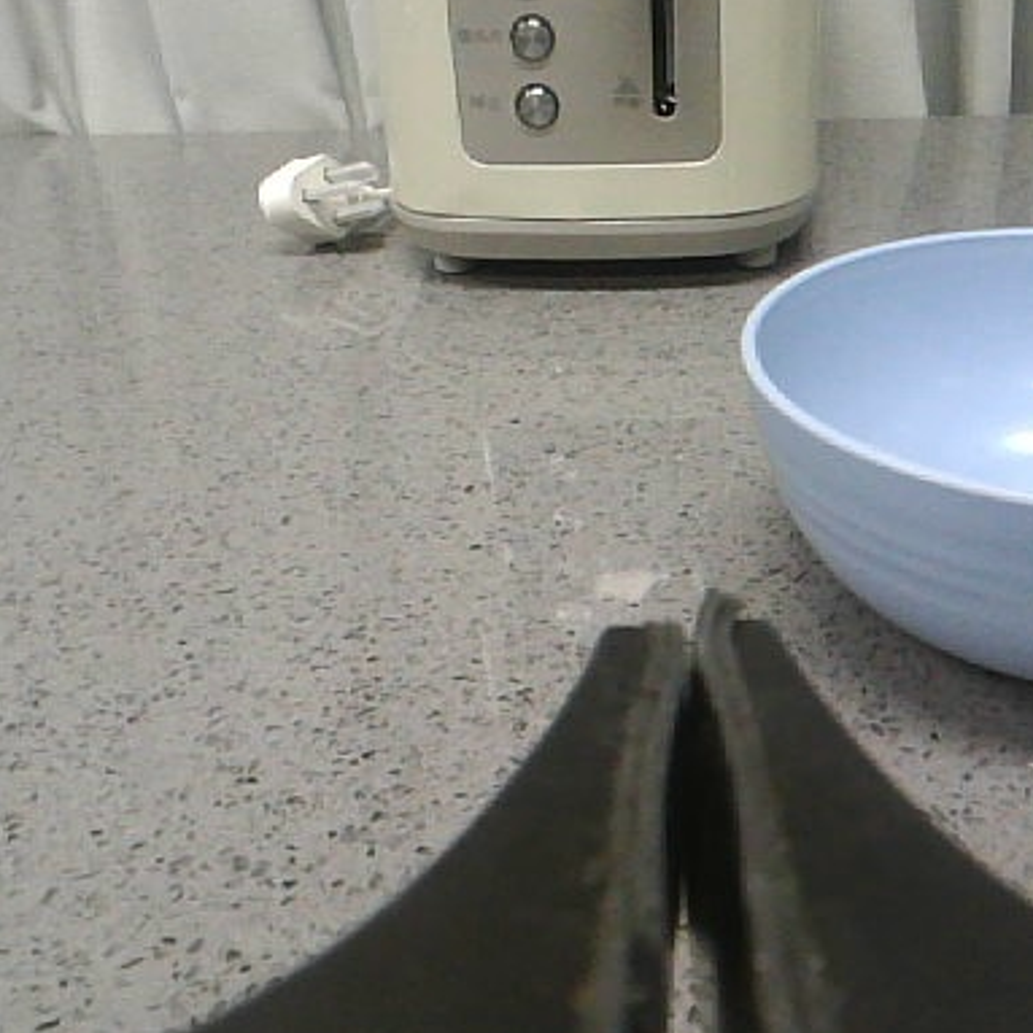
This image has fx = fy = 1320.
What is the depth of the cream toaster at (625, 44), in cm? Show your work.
Physical size ~ 13.8 cm
Edges: (378, 44), (815, 44)
Size in the image = 815 - 378 = 437 px
Distance = focal length * physical size / size in the image = 1320 * 13.8 / 437 = 41.7 cm
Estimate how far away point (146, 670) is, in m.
0.257
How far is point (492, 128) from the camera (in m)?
0.417
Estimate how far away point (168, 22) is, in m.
0.654
